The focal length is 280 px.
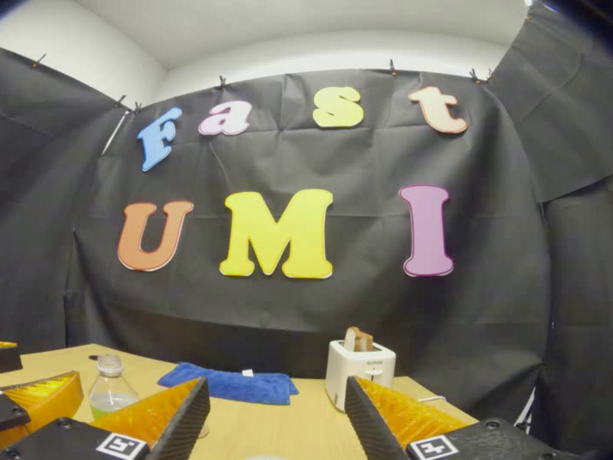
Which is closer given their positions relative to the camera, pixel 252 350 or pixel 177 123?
pixel 252 350

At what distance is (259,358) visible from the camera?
2.365 ft

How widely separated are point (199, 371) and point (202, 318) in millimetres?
192

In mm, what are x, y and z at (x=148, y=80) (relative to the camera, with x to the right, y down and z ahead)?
(-1436, -1705, 1919)

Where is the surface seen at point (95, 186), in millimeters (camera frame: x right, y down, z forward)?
(-999, -278, 1012)

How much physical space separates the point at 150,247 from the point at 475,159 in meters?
1.223

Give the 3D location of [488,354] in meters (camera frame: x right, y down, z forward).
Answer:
(0.571, 0.400, 0.611)

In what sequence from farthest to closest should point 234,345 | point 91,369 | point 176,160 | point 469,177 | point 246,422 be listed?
1. point 176,160
2. point 469,177
3. point 234,345
4. point 91,369
5. point 246,422

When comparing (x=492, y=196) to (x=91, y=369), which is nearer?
(x=91, y=369)

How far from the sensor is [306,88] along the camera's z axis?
3.697 feet

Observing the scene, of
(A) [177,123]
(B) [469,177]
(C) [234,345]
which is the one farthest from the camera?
(A) [177,123]

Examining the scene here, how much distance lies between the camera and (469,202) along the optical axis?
0.776m

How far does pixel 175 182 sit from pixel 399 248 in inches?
33.90

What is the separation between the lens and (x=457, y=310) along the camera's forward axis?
2.274ft

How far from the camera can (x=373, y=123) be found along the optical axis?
0.990 m

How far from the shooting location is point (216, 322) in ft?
2.472

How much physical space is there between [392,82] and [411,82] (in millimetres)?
93

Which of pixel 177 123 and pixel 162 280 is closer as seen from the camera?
pixel 162 280

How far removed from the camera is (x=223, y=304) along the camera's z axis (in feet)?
2.549

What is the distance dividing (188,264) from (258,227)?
27.2 cm

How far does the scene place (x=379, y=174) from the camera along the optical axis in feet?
2.898

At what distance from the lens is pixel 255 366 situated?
71.6 cm

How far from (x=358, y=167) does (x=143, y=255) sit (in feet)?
2.768
